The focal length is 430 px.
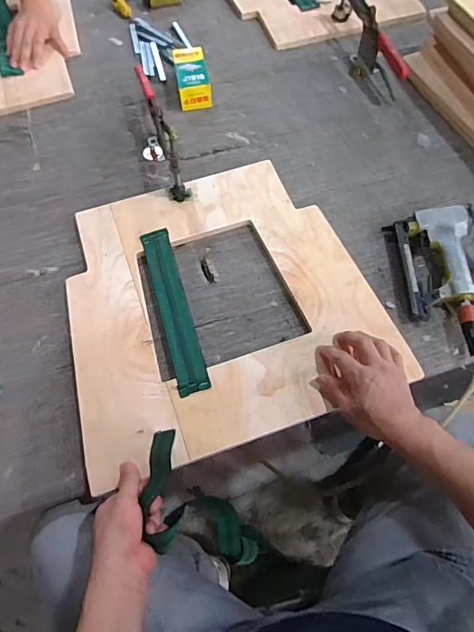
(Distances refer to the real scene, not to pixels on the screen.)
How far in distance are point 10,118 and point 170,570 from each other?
2.900ft

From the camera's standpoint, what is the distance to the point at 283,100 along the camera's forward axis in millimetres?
889

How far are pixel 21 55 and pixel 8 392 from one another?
73.3cm

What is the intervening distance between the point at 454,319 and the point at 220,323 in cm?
36.8

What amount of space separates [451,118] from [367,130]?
157mm

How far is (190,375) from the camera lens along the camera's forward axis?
631 mm

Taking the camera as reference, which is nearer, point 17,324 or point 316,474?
point 17,324

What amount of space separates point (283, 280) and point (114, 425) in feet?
1.124

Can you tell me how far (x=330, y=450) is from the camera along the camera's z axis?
3.559 ft

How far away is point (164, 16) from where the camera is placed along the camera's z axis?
1019mm

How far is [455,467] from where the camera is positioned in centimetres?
49.1

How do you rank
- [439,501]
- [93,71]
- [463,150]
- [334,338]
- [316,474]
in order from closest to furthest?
[439,501]
[334,338]
[463,150]
[93,71]
[316,474]

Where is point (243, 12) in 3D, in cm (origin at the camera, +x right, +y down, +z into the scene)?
(1.5, -71.8, 102.5)

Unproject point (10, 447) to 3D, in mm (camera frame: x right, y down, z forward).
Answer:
(-320, 185, 611)

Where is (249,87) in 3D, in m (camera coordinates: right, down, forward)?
(0.026, -0.483, 0.916)

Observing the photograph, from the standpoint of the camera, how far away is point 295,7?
101.9 centimetres

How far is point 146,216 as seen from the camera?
2.489 ft

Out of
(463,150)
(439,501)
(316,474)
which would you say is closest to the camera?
(439,501)

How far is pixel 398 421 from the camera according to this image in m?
0.538

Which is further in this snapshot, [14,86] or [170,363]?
[14,86]

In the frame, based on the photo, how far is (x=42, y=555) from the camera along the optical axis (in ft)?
1.821

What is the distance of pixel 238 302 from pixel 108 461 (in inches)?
11.96
